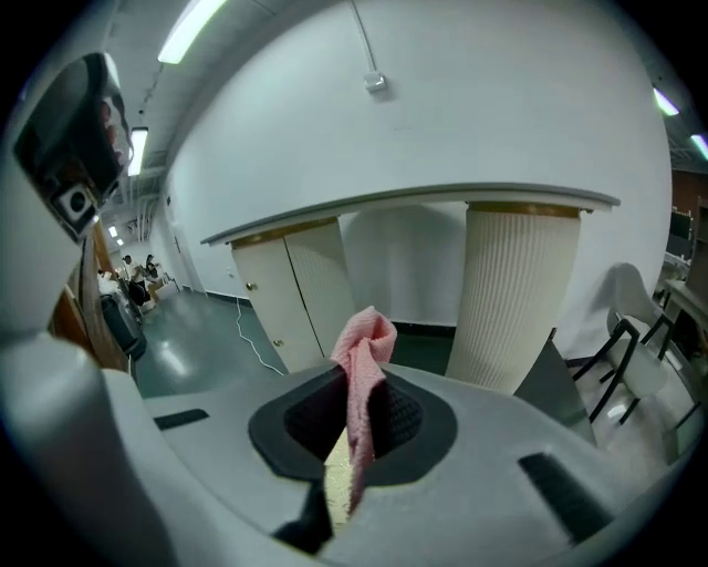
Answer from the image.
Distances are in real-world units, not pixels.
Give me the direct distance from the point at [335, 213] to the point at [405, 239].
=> ~56.0 cm
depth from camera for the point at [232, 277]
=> ~152.1 cm
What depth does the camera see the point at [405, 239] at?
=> ~76.9 cm
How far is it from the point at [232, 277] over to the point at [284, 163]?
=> ~131.1 cm
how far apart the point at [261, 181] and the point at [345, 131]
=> ~63.4 cm
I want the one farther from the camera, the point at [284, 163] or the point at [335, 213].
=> the point at [284, 163]
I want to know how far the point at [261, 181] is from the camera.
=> ~90.8 cm
